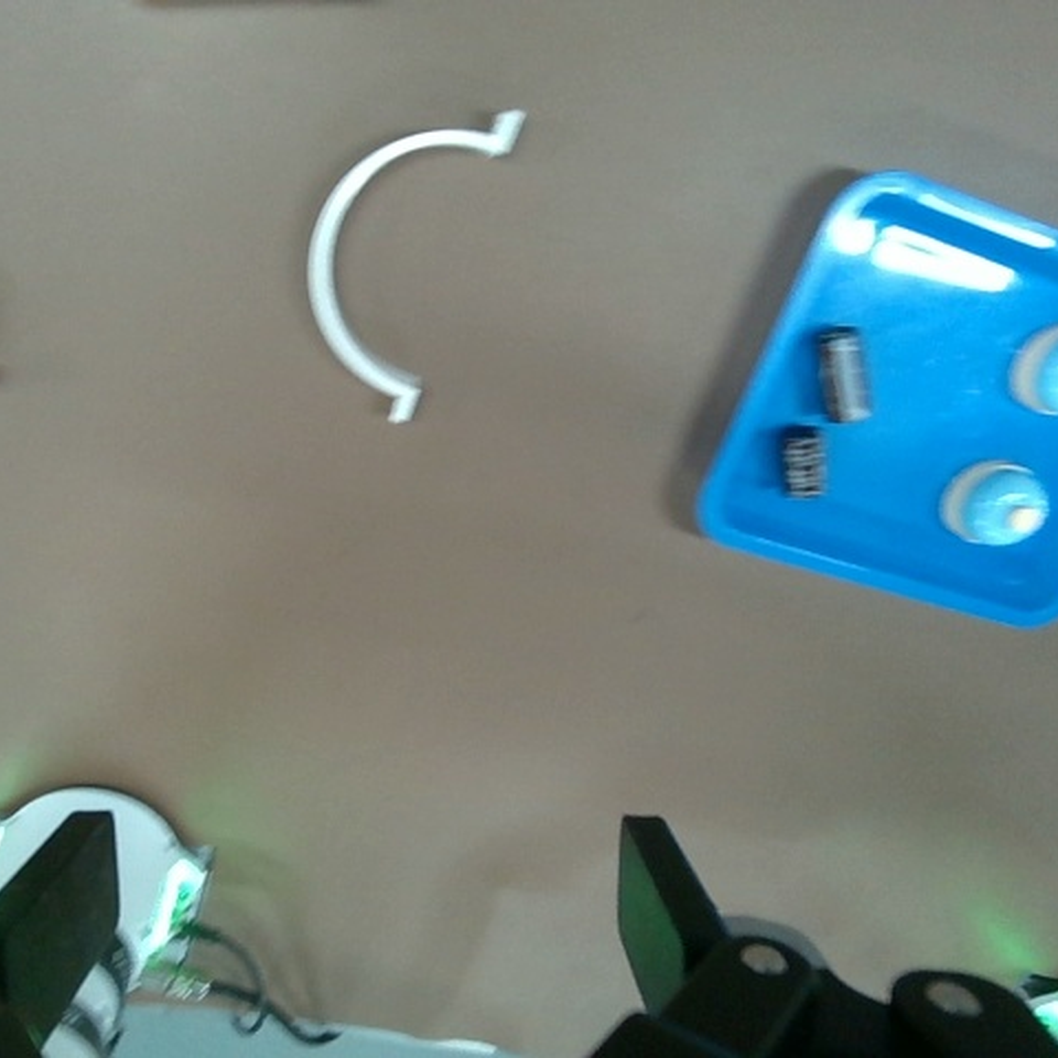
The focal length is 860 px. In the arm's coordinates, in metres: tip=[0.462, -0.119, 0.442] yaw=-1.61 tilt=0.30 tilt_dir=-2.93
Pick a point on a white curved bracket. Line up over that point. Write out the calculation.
White curved bracket: pixel (382, 375)
Going straight down, the gripper lands at: (352, 384)
Gap right in the image ~ 0.020 m
Gap up in the image ~ 0.010 m
Image right, in the arm's axes = (cos(yaw), sin(yaw)) = (cos(-1.61), sin(-1.61)) = (-0.039, -0.999)
Image up, in the arm's axes = (-sin(yaw), cos(yaw)) = (0.999, -0.039)
Move = gap right * image right + gap up * image up = 0.020 * (-0.039, -0.999) + 0.010 * (0.999, -0.039) = (0.009, -0.020) m
New position = tip + move = (0.462, -0.119) + (0.009, -0.020) = (0.471, -0.139) m
Length of the move = sqrt(0.009**2 + (-0.020)**2) = 0.022 m
Lined up to begin with (within 0.02 m)? 0.022 >= 0.02, so no
